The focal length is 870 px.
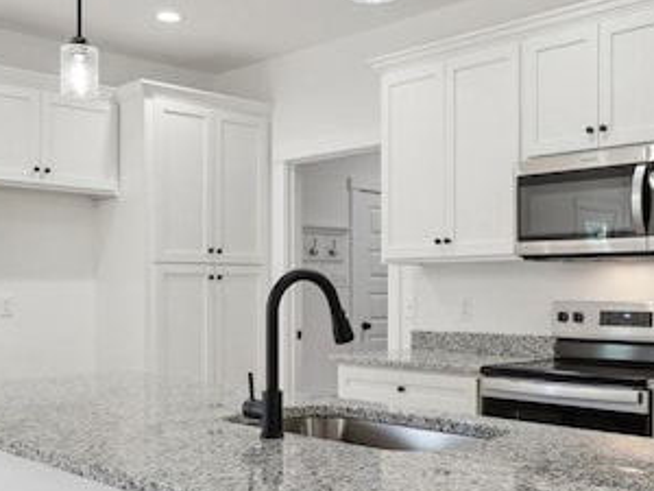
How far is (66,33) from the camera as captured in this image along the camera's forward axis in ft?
16.7

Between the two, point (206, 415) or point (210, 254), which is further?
point (210, 254)

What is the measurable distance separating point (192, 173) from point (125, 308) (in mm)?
874

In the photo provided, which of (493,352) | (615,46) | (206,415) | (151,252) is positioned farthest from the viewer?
(151,252)

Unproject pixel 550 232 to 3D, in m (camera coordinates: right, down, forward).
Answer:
(0.93, -0.05, 3.54)

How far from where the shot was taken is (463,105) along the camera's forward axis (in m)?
3.95

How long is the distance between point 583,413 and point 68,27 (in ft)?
11.5

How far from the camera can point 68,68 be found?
8.75 feet

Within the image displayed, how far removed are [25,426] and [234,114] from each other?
366cm

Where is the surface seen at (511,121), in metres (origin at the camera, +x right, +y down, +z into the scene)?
(0.80, -0.54, 3.75)

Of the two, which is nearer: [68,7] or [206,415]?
[206,415]

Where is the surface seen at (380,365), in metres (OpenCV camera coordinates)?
(0.24, 0.54, 3.89)

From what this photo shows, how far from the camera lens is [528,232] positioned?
143 inches

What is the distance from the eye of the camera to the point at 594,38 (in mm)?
3441

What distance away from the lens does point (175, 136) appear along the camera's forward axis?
509 cm

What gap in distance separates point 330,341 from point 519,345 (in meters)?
2.73

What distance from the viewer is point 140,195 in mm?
4991

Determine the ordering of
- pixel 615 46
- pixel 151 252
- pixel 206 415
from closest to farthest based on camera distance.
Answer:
pixel 206 415
pixel 615 46
pixel 151 252

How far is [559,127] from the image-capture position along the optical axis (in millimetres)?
3564

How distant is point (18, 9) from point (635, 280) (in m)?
3.36

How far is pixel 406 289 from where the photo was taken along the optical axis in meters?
4.62

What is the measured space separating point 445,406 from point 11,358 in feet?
8.70

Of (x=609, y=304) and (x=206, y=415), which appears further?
(x=609, y=304)
